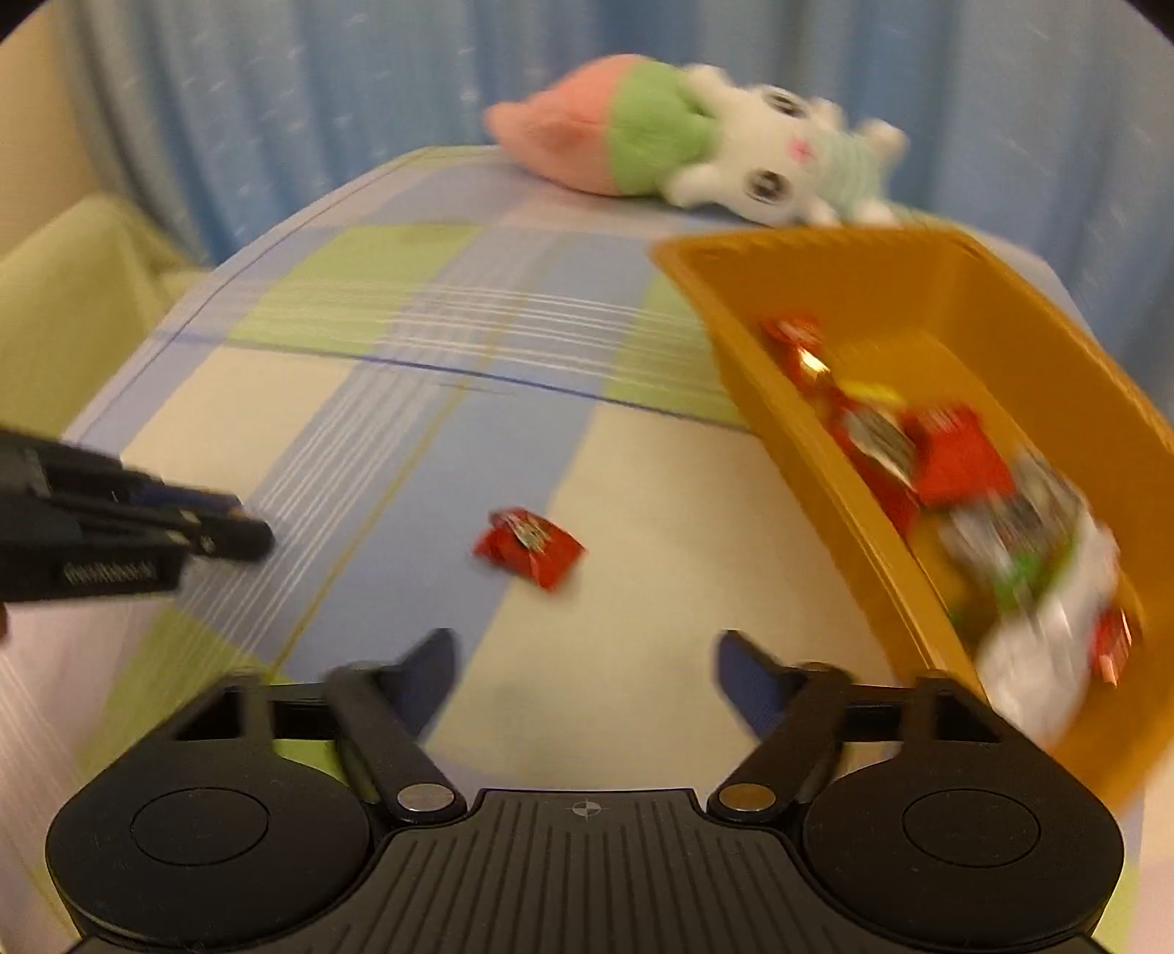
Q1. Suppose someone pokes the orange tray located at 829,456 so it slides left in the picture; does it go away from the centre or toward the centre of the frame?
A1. toward the centre

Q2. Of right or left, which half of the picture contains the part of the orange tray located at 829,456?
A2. right

